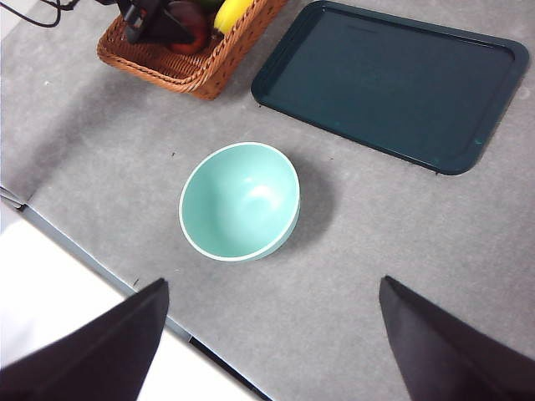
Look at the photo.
Pushed sideways the long way to the frame's border, which border does the dark tray at 419,91 hit, left or right?
left
Hooking the dark tray at 419,91 and towing it leftward across the picture would take it which way, away from the centre or toward the centre?
toward the centre
